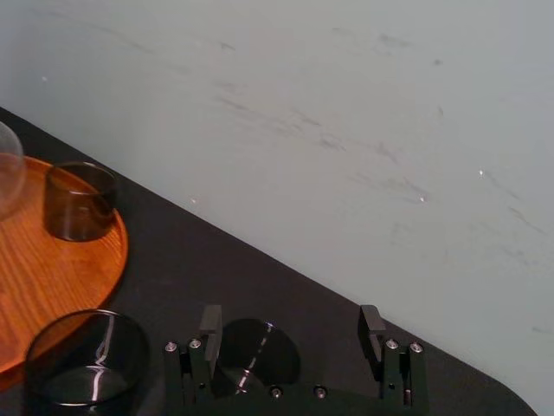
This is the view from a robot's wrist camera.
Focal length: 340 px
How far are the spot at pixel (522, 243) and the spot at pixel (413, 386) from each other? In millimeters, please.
That's roughly 295 mm.
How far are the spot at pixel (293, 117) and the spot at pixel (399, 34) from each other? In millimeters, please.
That's roughly 137 mm.
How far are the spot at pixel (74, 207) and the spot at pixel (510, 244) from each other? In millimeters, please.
That's roughly 445 mm.
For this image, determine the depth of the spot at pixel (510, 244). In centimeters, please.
Roughly 35.7 cm from the viewpoint.
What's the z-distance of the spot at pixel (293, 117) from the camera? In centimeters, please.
Estimated at 39.9 cm.
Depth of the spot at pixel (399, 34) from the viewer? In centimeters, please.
I'd say 33.3 cm.
